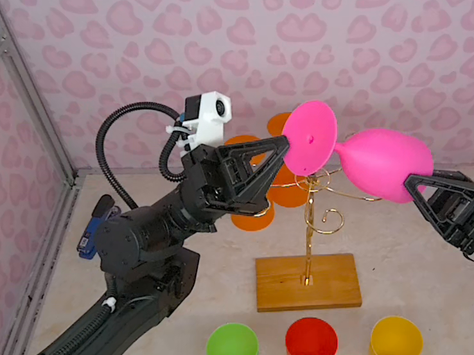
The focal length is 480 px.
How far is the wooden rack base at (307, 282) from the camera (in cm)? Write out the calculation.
Actual span ~ 21.5 cm
Endpoints: (256, 285), (358, 279)
Apparent span = sqrt((358 - 256)**2 + (285 - 279)**2) = 102 px
Distance from the camera = focal length * actual span / apparent span = 480 * 21.5 / 102 = 101.2 cm
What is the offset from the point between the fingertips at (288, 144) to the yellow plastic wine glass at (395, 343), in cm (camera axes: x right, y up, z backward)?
19.0, -29.1, -31.2
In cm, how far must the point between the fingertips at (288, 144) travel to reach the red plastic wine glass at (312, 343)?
40.6
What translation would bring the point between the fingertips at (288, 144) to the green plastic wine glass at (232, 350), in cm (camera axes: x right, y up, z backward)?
-8.5, -30.4, -31.4
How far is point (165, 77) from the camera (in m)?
1.06
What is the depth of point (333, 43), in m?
1.01
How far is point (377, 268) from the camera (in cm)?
104.2
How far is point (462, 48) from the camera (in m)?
1.02
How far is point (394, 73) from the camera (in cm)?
106.5
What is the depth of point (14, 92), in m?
1.03
